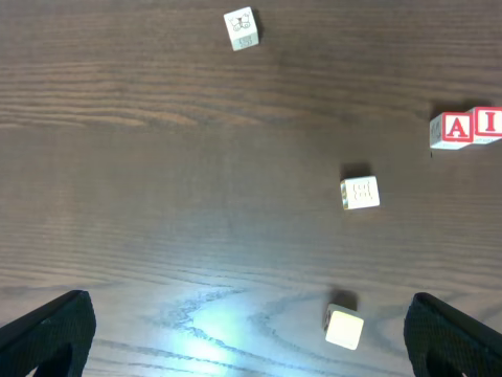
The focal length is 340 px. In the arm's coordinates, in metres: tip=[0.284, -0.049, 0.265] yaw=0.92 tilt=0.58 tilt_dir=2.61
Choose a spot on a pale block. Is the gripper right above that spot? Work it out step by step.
Pale block: at (345, 325)
Where the gripper would land: (264, 250)
Gap right in the image ≈ 0.079 m
Gap up in the image ≈ -0.068 m
Image right, in the arm's axes = (cos(yaw), sin(yaw)) = (cos(0.92), sin(0.92)) = (0.606, 0.796)
Image up, in the arm's axes = (-sin(yaw), cos(yaw)) = (-0.796, 0.606)
Move = gap right · image right + gap up · image up = 0.079 · (0.606, 0.796) + (-0.068) · (-0.796, 0.606) = (0.102, 0.022) m
Goal = tip + move = (0.284, -0.049) + (0.102, 0.022) = (0.386, -0.027) m
Length of the move = √(0.102² + 0.022²) = 0.104 m
Lined up (within 0.02 m)? 0.104 ≥ 0.02, so no
